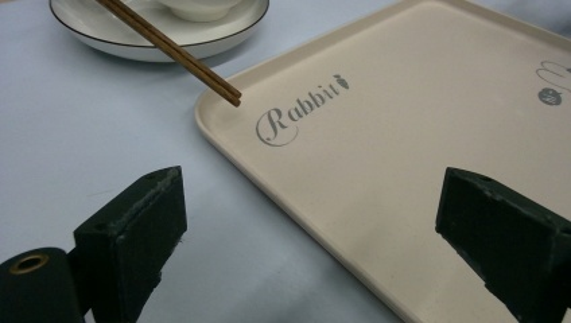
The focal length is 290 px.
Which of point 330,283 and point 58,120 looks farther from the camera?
point 58,120

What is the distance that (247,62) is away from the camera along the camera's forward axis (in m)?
0.254

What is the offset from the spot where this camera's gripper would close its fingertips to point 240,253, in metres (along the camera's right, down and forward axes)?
(-0.033, 0.040, 0.035)

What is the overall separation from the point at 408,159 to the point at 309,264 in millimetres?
104

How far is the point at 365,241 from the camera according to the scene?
0.157 m

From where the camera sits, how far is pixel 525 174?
200 millimetres

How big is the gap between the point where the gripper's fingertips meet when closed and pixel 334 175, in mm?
74

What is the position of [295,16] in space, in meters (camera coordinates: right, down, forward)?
(0.013, -0.159, 0.319)

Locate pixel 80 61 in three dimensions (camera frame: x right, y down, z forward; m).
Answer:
(-0.165, -0.081, 0.234)

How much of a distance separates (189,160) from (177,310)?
8.6cm

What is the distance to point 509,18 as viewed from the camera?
1.126 ft

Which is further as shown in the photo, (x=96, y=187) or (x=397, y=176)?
(x=397, y=176)

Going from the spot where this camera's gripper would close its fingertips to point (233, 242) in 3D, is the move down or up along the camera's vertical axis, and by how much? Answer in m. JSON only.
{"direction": "down", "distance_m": 0.036}

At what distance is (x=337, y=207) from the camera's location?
16.9 cm

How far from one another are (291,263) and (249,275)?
21mm

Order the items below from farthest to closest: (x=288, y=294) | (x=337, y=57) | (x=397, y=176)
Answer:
(x=337, y=57)
(x=397, y=176)
(x=288, y=294)

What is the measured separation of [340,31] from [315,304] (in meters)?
0.251

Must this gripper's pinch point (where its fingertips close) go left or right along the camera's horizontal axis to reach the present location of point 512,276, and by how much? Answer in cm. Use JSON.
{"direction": "right", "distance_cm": 4.4}

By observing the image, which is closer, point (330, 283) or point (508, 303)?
point (508, 303)

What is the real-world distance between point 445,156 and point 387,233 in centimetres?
8.2

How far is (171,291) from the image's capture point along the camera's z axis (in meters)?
0.134

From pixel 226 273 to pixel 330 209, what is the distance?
6.7 cm

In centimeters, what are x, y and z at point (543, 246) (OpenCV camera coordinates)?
(5.6, 1.9, 6.2)

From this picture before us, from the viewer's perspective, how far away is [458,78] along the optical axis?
0.269 meters

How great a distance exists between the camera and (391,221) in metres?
0.167

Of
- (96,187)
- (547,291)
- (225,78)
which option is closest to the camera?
(547,291)

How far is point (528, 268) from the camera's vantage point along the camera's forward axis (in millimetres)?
65
